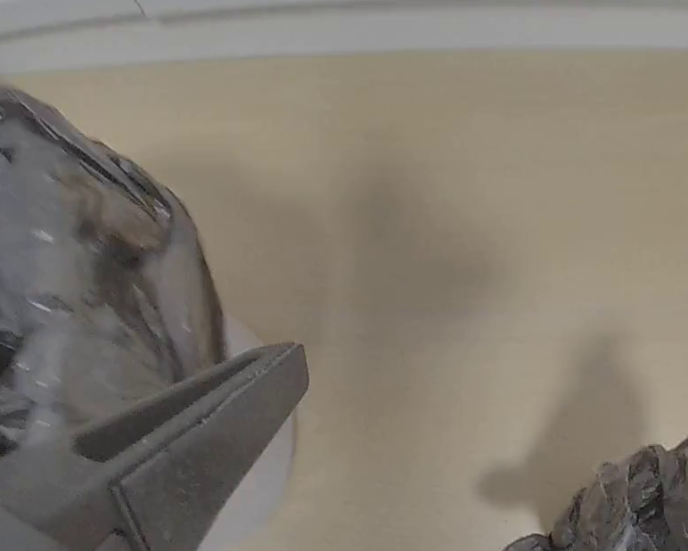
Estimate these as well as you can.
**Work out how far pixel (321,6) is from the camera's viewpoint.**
roughly 386 millimetres

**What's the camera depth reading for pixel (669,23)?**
roughly 309 millimetres

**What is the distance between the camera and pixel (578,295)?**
roughly 324 millimetres

